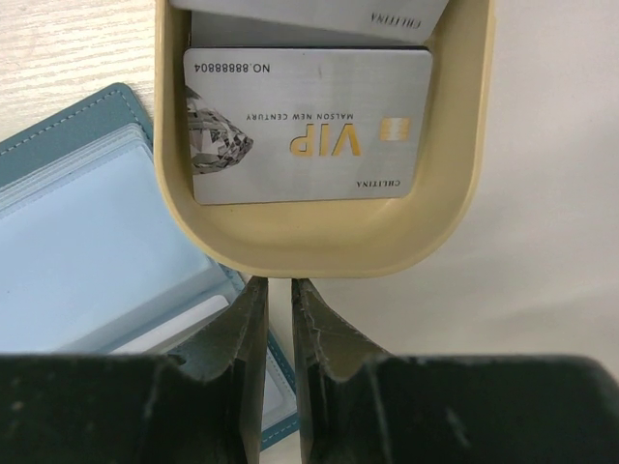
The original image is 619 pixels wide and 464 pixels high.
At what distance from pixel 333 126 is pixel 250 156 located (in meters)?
0.033

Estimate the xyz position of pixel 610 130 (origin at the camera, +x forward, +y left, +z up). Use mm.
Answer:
(196, -135, 45)

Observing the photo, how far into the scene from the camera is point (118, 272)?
15.0cm

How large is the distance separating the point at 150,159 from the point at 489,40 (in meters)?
0.119

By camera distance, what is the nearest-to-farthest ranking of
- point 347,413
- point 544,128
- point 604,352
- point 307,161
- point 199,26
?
point 347,413 < point 199,26 < point 307,161 < point 544,128 < point 604,352

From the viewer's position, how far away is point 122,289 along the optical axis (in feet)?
0.496

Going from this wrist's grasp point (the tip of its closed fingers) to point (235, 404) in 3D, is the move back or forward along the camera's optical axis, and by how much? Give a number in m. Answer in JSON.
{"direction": "back", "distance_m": 0.089}

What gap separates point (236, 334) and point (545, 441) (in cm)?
6.6

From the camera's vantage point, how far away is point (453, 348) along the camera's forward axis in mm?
196

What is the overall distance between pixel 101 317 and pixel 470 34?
0.163 meters

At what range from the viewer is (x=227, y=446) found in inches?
2.39

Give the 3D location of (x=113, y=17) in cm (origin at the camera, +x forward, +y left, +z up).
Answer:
(14.7, 7.1, 7.8)

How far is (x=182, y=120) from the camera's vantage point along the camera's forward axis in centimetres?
13.8

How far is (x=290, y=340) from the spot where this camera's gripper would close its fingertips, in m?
0.042

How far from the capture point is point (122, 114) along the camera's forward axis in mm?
148

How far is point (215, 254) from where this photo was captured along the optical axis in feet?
0.409

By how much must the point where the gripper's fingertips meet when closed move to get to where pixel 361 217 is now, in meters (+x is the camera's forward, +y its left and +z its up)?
(0.019, -0.031, 0.023)

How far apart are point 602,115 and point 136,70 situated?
7.83 inches

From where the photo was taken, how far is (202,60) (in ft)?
0.460

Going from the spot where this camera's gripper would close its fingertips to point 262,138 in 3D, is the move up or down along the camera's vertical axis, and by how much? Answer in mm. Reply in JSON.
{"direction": "up", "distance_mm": 51}

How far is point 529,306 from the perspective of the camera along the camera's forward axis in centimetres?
20.1

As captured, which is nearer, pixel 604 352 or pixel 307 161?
pixel 307 161

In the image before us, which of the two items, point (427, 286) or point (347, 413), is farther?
point (427, 286)

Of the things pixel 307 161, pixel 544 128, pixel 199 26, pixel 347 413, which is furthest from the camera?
pixel 544 128

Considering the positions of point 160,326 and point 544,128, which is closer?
point 160,326

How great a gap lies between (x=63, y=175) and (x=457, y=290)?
16.8 cm

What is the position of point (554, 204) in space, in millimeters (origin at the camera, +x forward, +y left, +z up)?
(196, -111, 13)
